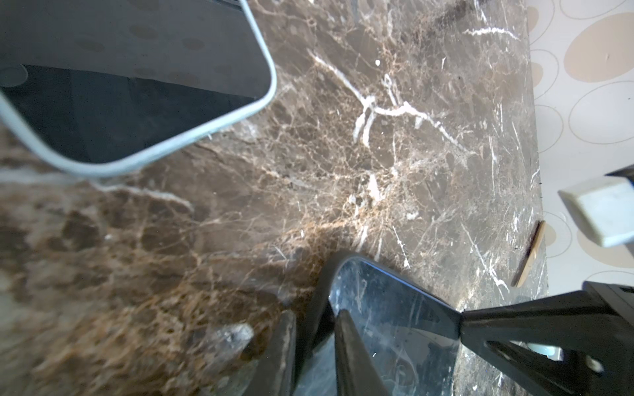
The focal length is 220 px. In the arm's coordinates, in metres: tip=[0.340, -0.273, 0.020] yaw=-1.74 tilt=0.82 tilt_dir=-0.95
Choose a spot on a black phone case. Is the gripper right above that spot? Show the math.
Black phone case: at (324, 284)
Where the gripper would land: (307, 322)
Error right in the picture ≈ 0.009 m
Error up in the picture ≈ 0.014 m
Picture right, in the arm's axes = (cos(yaw), sin(yaw)) = (cos(-1.74), sin(-1.74)) = (-0.168, -0.986)
Picture up, in the arm's axes = (-sin(yaw), cos(yaw)) = (0.986, -0.168)
Move = error right * picture right + error up * picture up = 0.009 * (-0.168, -0.986) + 0.014 * (0.986, -0.168) = (0.012, -0.011) m
Target = tip + move = (0.340, -0.273) + (0.012, -0.011) = (0.352, -0.284) m
Distance to move = sqrt(0.012^2 + (-0.011)^2) = 0.016 m
Lined up (within 0.02 m)? 0.016 < 0.02, so yes
